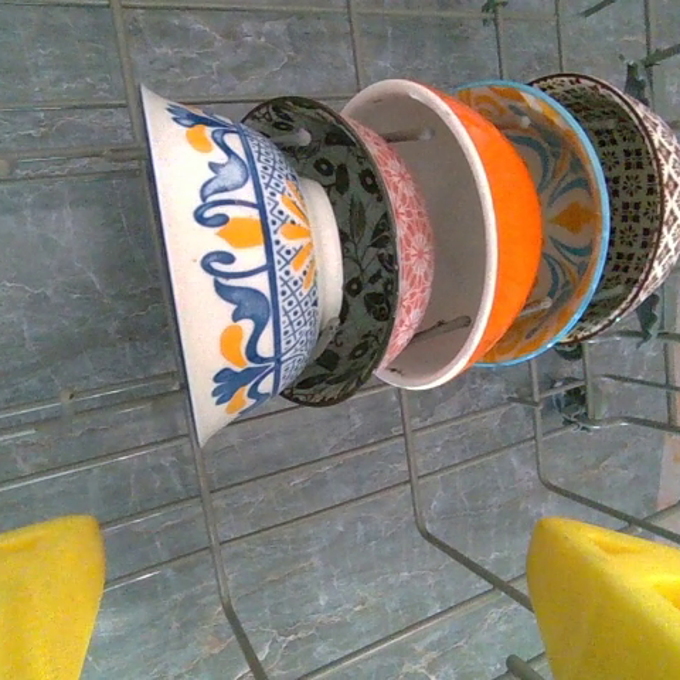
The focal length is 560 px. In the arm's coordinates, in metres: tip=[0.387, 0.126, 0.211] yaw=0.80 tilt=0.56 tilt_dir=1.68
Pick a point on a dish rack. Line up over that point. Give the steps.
Dish rack: pixel (410, 482)
Spot straight below the gripper: (172, 396)
Gap right in the image: about 0.139 m
Gap up in the image: about -0.060 m
Image right, in the arm's axes = (cos(yaw), sin(yaw)) = (cos(0.80), sin(0.80)) = (0.697, 0.717)
Image up, in the arm's axes = (-sin(yaw), cos(yaw)) = (-0.717, 0.697)
Move = gap right * image right + gap up * image up = 0.139 * (0.697, 0.717) + (-0.060) * (-0.717, 0.697) = (0.140, 0.058) m
Goal = tip + move = (0.387, 0.126) + (0.140, 0.058) = (0.527, 0.184) m
Length of the move = sqrt(0.140^2 + 0.058^2) = 0.152 m
Lined up before moving (within 0.02 m)? 0.152 >= 0.02, so no
